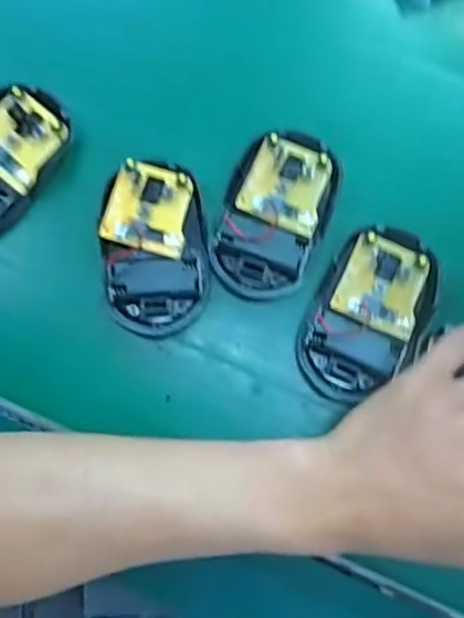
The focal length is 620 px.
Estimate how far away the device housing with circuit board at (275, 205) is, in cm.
34.4
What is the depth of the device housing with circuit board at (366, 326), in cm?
33.3
